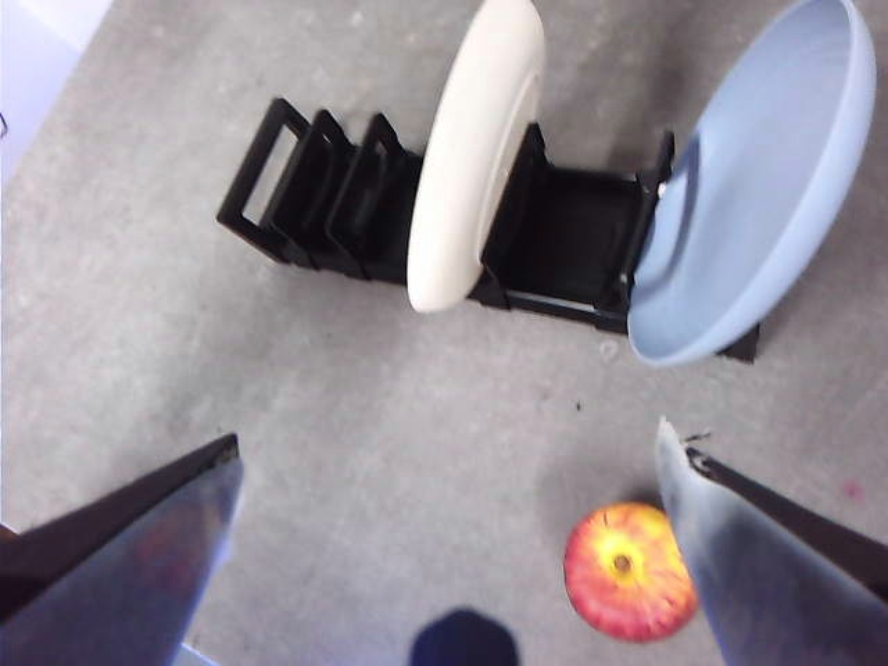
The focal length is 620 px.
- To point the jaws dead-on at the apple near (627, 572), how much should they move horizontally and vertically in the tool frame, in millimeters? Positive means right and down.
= (89, 160)
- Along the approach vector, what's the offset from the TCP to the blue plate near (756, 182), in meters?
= 0.236
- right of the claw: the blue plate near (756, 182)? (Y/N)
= Y
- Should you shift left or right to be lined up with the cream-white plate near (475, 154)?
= right
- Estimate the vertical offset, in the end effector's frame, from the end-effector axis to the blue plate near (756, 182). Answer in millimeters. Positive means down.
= -24
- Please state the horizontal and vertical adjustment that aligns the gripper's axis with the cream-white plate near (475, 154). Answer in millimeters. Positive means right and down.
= (10, -42)
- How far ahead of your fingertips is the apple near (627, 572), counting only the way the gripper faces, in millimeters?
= 140
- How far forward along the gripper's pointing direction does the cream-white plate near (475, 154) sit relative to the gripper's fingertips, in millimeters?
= 201
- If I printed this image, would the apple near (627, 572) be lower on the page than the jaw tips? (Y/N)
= Y
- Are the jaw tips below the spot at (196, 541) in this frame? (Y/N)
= N
